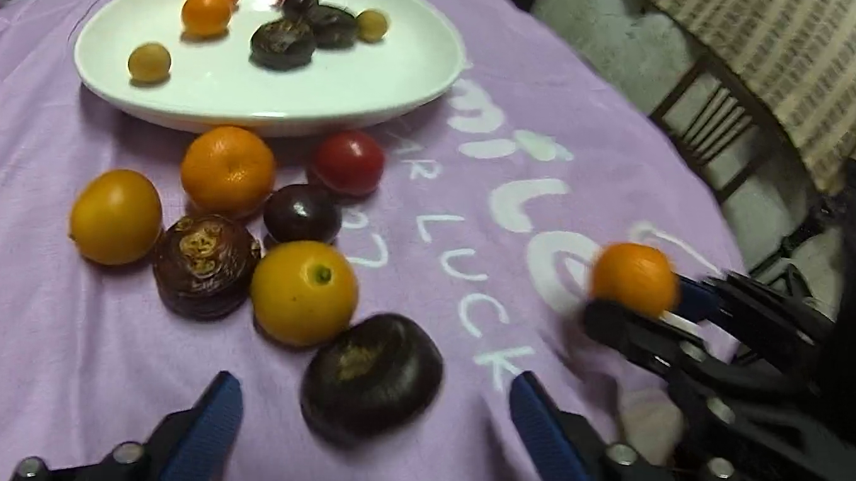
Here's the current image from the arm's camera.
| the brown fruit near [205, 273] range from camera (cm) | 12.0 |
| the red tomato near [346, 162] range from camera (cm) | 15.9 |
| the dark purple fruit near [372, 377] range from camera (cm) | 10.5 |
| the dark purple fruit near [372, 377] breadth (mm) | 45 |
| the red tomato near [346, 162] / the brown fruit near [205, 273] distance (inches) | 2.9 |
